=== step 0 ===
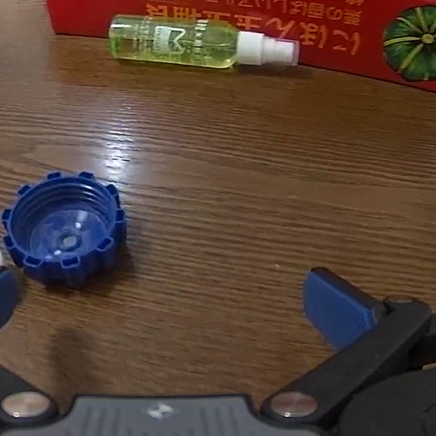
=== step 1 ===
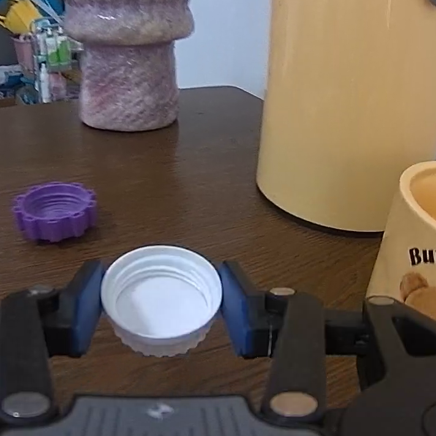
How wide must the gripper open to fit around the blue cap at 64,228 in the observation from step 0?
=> About 5.2 cm.
